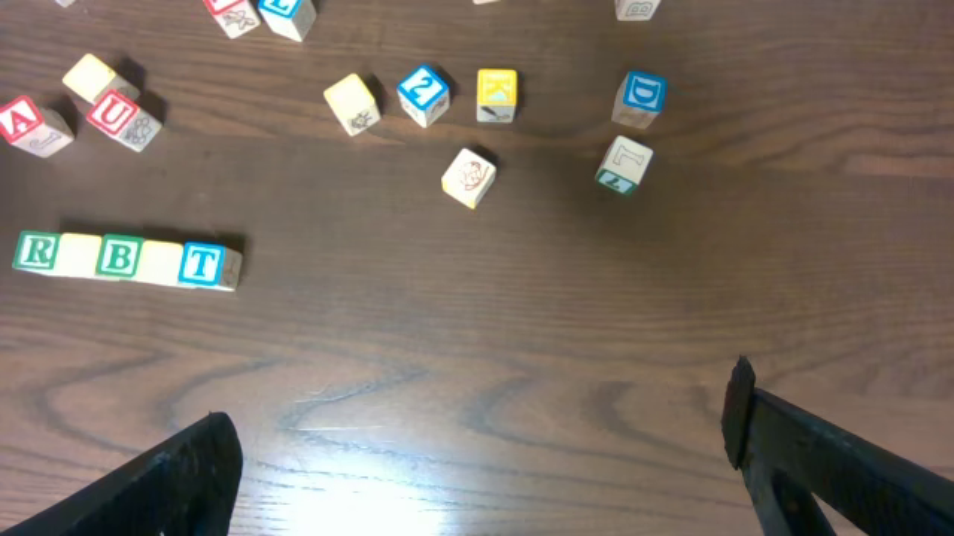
lateral delta fingertips to the green block at pixel [121, 250]
Measure in cm. Just the number. Positive means right. -25.6
My fingers vs the pale block at pixel [468, 177]: how far apart, left to right? Measure in cm. Just the number. Count right as positive. -0.5
How much more forward travel do the fingers need to be level with the green block at pixel [121, 250]? Measure in cm. Just the number. 24.8
